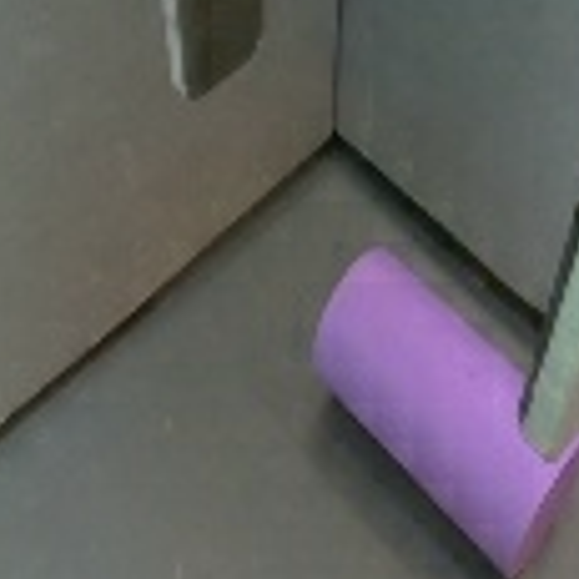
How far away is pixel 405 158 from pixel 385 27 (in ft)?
0.172

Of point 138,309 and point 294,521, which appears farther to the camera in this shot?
point 138,309

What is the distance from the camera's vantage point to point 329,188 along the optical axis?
0.405 meters

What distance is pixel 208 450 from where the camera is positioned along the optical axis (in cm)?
32.9

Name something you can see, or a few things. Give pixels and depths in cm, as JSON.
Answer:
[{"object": "short purple cylinder", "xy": [445, 410], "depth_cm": 28.2}]

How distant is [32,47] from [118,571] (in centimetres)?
16.6

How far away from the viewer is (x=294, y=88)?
40.0 centimetres

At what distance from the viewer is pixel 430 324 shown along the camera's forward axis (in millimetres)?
296

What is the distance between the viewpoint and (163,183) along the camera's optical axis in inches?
14.39

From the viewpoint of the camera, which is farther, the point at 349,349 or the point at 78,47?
the point at 78,47

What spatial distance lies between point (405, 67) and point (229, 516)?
18.8 cm

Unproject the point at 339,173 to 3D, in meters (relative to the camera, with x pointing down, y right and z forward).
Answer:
(-0.044, 0.026, 0.411)

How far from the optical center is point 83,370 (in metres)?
0.352

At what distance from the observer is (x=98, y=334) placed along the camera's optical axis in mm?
350

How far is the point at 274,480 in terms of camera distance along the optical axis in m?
0.321

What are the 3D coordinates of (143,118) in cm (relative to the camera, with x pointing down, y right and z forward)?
(-5.7, -6.5, 36.1)

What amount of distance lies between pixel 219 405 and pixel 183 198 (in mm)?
77

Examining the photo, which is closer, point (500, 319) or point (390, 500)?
point (390, 500)
